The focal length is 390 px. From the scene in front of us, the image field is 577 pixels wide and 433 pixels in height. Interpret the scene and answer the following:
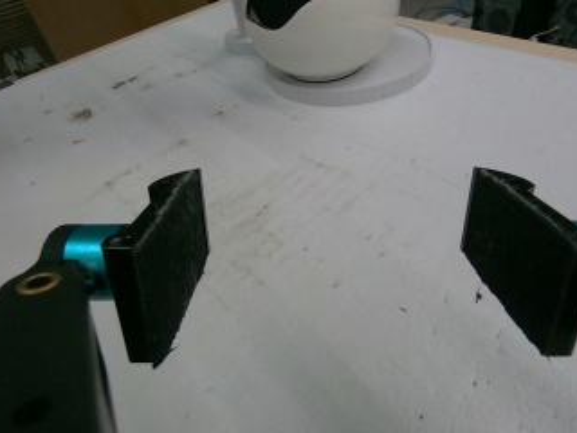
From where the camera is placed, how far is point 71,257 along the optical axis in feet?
0.267

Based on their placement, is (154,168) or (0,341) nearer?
(0,341)

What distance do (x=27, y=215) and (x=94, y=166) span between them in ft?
0.207

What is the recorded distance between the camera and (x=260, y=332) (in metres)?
0.197

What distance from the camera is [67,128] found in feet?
1.306

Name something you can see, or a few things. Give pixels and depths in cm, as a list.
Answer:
- white form [320,35]: 29.9 cm

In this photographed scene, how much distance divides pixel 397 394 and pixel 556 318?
0.106 meters

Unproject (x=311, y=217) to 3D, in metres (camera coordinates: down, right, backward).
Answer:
(0.001, 0.015, -0.249)

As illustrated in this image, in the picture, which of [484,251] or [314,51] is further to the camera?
[314,51]

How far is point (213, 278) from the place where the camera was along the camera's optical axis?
0.228 metres

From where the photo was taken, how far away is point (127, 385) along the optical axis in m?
0.190

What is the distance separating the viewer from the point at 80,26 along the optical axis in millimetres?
1668

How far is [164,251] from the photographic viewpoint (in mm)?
84

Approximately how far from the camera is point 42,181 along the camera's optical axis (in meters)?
0.336

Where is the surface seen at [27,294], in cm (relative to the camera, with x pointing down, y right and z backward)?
(1.3, -4.3, -6.6)

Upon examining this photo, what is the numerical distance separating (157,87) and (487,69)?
33.6cm

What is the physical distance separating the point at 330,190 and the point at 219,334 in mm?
119

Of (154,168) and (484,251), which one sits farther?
(154,168)
